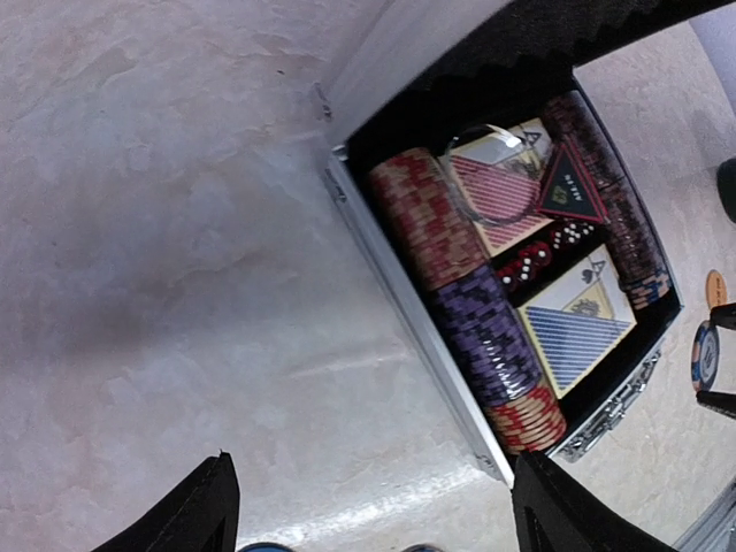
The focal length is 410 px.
In this wrist-camera shot, is the blue patterned card deck to the right or the left of the case @ (415, 56)?
right

In screen terms, is the case @ (415, 56) up or down from the blue patterned card deck?
up

Look at the case @ (415, 56). Is the blue patterned card deck farther from the camera than that, or closer?
farther

